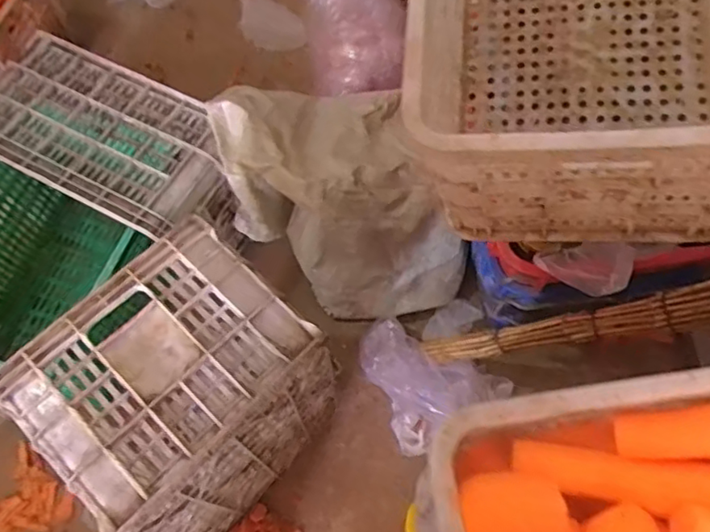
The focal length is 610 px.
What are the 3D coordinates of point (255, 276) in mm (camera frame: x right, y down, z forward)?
(-130, 13, 808)

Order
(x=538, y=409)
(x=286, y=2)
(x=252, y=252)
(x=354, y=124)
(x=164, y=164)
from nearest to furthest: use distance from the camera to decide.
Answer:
(x=538, y=409) < (x=164, y=164) < (x=354, y=124) < (x=252, y=252) < (x=286, y=2)

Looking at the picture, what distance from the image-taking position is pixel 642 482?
41.9cm

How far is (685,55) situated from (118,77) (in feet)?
2.996

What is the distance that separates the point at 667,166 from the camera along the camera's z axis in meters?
0.530

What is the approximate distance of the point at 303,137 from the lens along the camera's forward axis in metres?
1.092

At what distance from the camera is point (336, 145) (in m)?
1.081

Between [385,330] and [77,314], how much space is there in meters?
0.568

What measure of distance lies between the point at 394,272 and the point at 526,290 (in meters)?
0.268

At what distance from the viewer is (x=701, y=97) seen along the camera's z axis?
2.379 feet

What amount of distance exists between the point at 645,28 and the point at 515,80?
178 millimetres

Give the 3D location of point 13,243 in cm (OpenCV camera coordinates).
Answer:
(-68.4, -4.6, 125.9)

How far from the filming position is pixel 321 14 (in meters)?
1.269

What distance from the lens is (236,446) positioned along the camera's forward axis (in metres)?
0.777

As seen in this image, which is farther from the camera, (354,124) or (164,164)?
(354,124)

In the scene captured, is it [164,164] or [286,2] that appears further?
[286,2]

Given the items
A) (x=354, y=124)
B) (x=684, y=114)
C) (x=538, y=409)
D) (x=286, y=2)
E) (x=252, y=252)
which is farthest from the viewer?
(x=286, y=2)

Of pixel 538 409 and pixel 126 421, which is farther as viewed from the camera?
pixel 126 421

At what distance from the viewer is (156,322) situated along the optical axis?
0.775 meters

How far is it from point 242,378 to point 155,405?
0.106 meters

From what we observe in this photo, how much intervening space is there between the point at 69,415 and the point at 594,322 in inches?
29.43

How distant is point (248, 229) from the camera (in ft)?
3.931

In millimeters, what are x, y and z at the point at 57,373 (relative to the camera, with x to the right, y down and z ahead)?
(-361, 130, 766)
